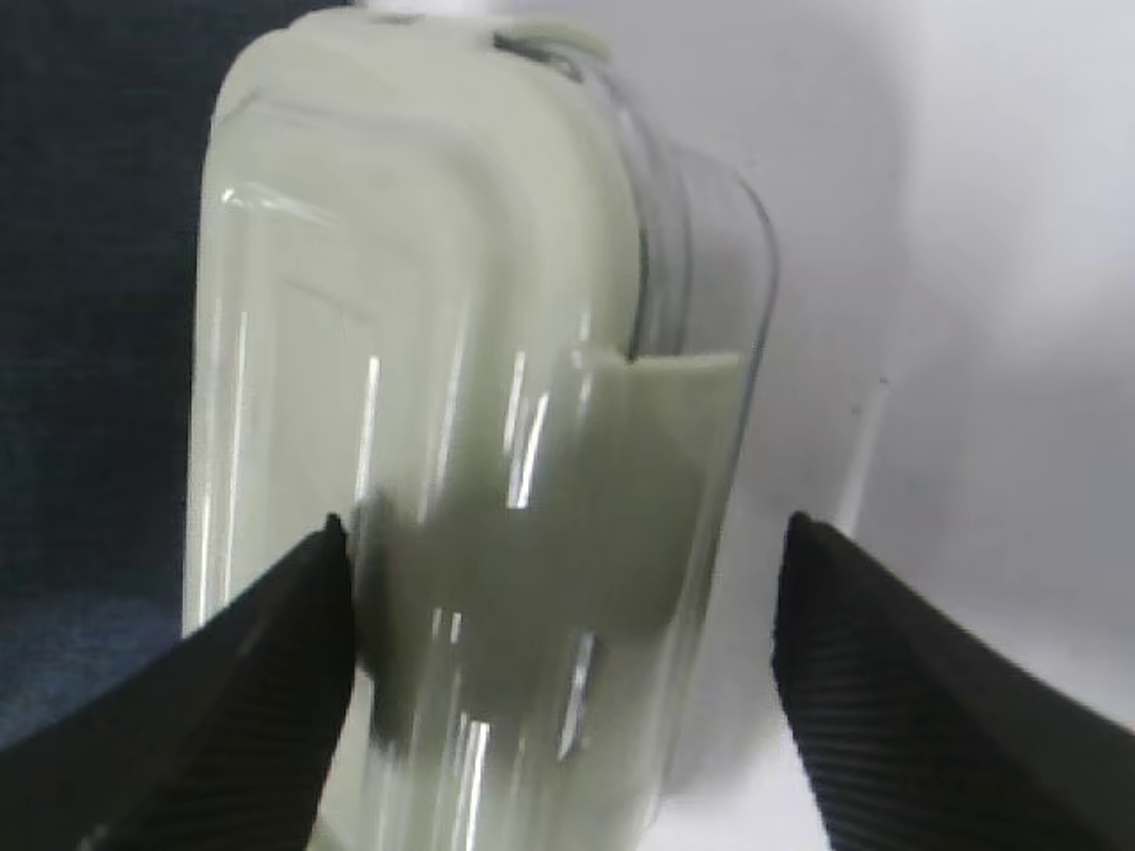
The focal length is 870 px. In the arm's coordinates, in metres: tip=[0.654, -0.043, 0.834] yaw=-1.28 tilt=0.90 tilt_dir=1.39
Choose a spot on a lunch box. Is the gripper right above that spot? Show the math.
Lunch box: at (481, 442)
Where the gripper would land: (563, 575)
Offset right in the picture ≈ 0.009 m, after correcting for the viewing angle (in raw pixels, the point is left of the landing spot)
Offset up in the picture ≈ 0.021 m
Picture right, in the arm's axes = (cos(yaw), sin(yaw)) = (cos(-1.28), sin(-1.28)) = (0.287, -0.958)
Picture up, in the arm's axes = (-sin(yaw), cos(yaw)) = (0.958, 0.287)
Move = offset right · picture right + offset up · picture up = 0.009 · (0.287, -0.958) + 0.021 · (0.958, 0.287) = (0.023, -0.003) m
Target = tip + move = (0.654, -0.043) + (0.023, -0.003) = (0.677, -0.046) m
Length of the move = √(0.023² + (-0.003)²) = 0.023 m
Lined up (within 0.02 m)? 0.023 ≥ 0.02, so no
